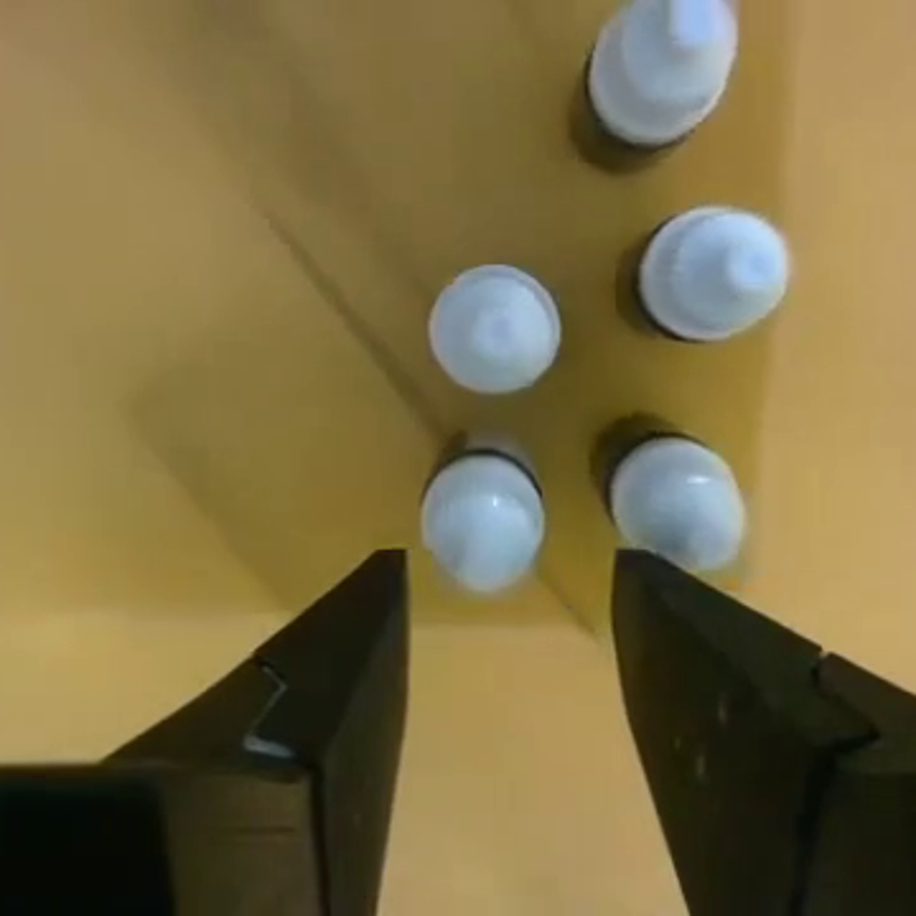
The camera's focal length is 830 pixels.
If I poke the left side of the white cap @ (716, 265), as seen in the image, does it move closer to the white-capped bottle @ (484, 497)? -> no
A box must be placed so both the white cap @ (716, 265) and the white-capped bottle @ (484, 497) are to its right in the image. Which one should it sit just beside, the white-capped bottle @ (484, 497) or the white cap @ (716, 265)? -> the white-capped bottle
